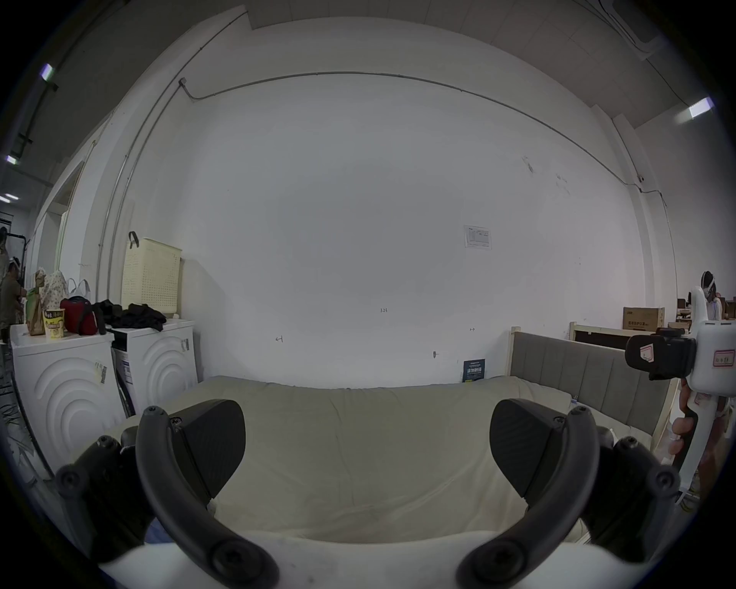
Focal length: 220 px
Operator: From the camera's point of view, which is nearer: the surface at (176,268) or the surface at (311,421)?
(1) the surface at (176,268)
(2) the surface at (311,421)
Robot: (2)
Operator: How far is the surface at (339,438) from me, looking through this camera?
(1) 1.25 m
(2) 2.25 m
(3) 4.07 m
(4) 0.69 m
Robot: (4)
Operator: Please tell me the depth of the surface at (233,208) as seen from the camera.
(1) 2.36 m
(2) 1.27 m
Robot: (2)
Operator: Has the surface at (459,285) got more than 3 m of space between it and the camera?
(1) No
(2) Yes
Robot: (1)
